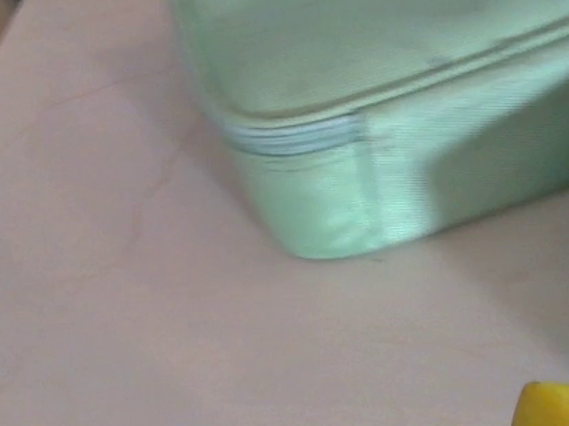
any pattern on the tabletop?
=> faint veins, like marble
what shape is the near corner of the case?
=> It's rounded.
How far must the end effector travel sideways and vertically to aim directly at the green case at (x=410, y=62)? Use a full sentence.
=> To line the gripper up with the green case at (x=410, y=62), it should move 58 mm right and 35 mm up.
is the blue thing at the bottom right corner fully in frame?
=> it's yellow, and it's cut off
